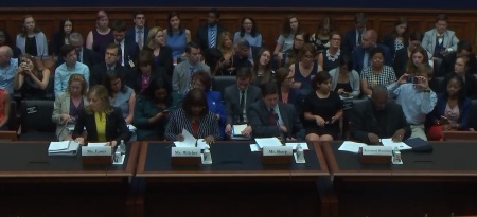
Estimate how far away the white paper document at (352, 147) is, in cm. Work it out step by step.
Endpoints: (338, 149), (367, 145)
Actual size ≈ 20.8 cm
Apparent size = √((367 - 338)² + (149 - 145)²) = 29 px
Focal length ≈ 770 px
Depth = focal length · actual size / apparent size = 770 · 20.8 / 29 = 552.3 cm
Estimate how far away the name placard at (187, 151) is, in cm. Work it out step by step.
Endpoints: (170, 151), (200, 152)
Actual size ≈ 19.5 cm
Apparent size = √((200 - 170)² + (152 - 151)²) = 30 px
Depth = focal length · actual size / apparent size = 770 · 19.5 / 30 = 500.5 cm
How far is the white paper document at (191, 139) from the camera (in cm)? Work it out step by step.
Endpoints: (173, 143), (209, 145)
Actual size ≈ 24.4 cm
Apparent size = √((209 - 173)² + (145 - 143)²) = 36 px
Depth = focal length · actual size / apparent size = 770 · 24.4 / 36 = 521.9 cm
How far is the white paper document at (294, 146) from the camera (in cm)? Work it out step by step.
Endpoints: (285, 145), (307, 145)
Actual size ≈ 15.6 cm
Apparent size = 307 - 285 = 22 px
Depth = focal length · actual size / apparent size = 770 · 15.6 / 22 = 546.0 cm
